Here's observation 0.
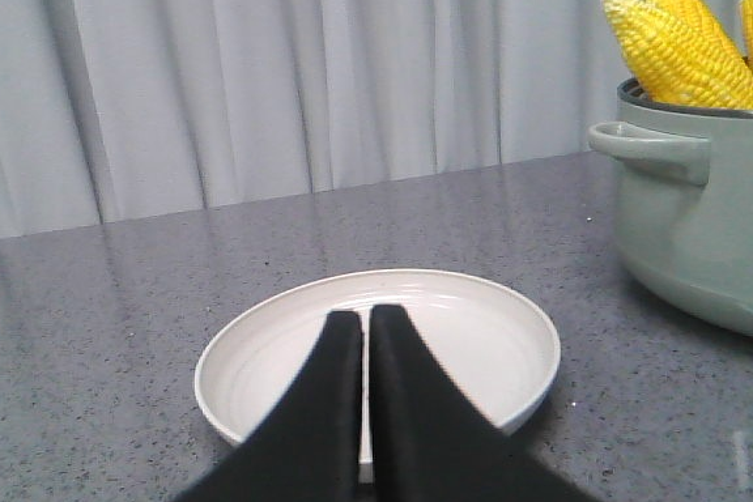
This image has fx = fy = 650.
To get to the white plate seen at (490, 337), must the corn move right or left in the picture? Left
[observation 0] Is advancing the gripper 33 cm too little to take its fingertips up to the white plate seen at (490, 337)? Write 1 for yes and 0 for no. 0
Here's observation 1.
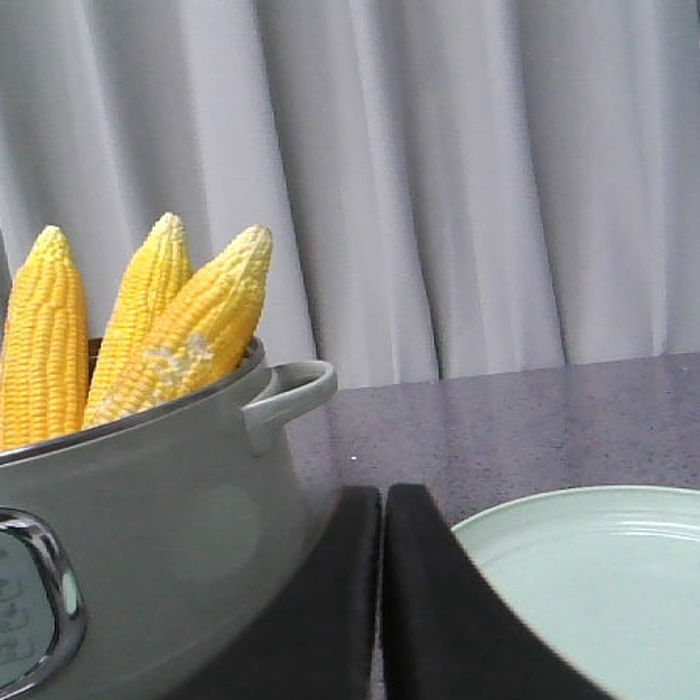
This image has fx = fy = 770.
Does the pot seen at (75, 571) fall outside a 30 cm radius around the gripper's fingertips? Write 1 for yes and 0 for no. 0
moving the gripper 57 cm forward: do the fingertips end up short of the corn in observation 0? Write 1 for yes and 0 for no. 0
